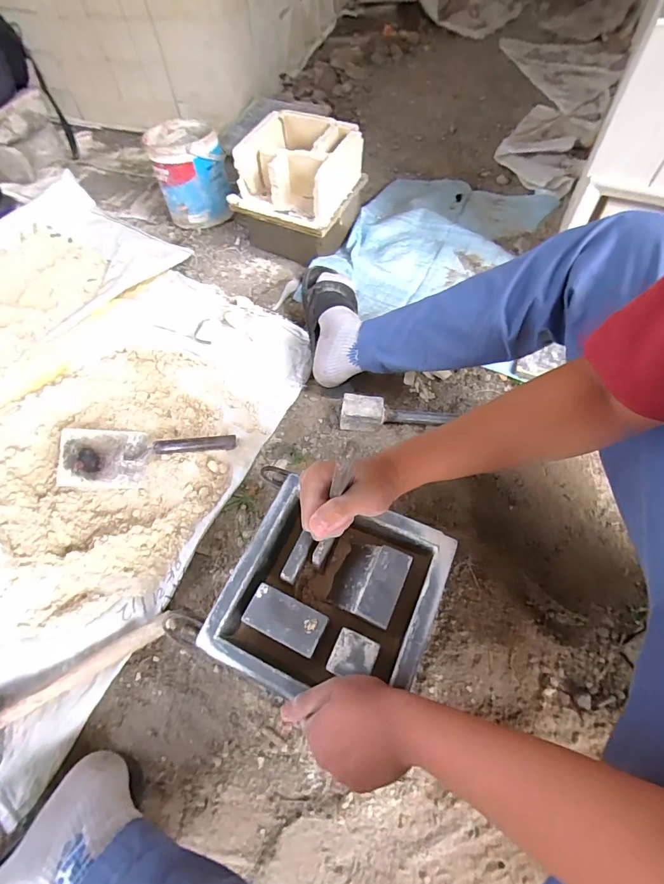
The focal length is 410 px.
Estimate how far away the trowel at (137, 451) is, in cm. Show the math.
Edge pixels: (59, 448), (235, 448)
Physical size ≈ 30.2 cm
Size in the image = 235 - 59 = 176 px
Depth = focal length * physical size / size in the image = 410 * 30.2 / 176 = 70.4 cm
